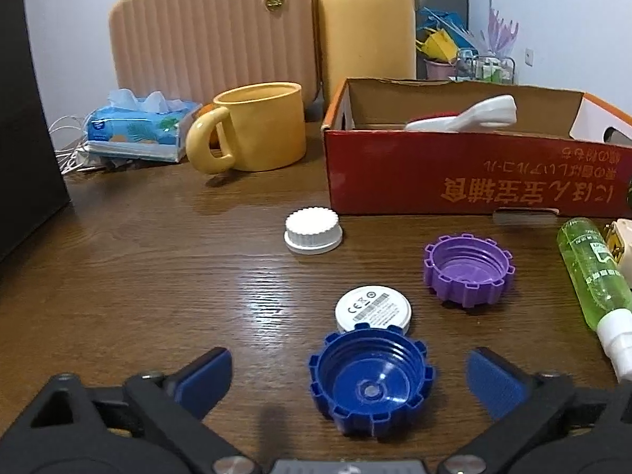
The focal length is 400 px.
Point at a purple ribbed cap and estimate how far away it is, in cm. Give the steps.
Pixel: (468, 267)
Edges: (423, 259), (510, 282)
Size in pixels = sqrt((510 - 423)^2 + (282 - 259)^2) = 90 px
Real size ≈ 5.2 cm
Depth = focal length * real size / size in pixels = 400 * 5.2 / 90 = 23.1 cm
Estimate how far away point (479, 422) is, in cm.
16.0
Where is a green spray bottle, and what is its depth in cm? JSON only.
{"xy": [593, 271], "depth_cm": 19.8}
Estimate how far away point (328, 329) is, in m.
0.215
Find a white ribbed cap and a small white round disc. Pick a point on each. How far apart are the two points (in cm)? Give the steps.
White ribbed cap: pixel (312, 230), depth ≈ 26.9 cm
Small white round disc: pixel (373, 309), depth ≈ 21.1 cm
Offset in the image plane ≈ 6.0 cm
Depth offset = 26.9 - 21.1 = 5.8 cm
Straight-line distance = sqrt(offset in the image plane^2 + depth offset^2) = sqrt(6.0^2 + 5.8^2) = 8.3 cm
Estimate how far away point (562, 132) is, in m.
0.471
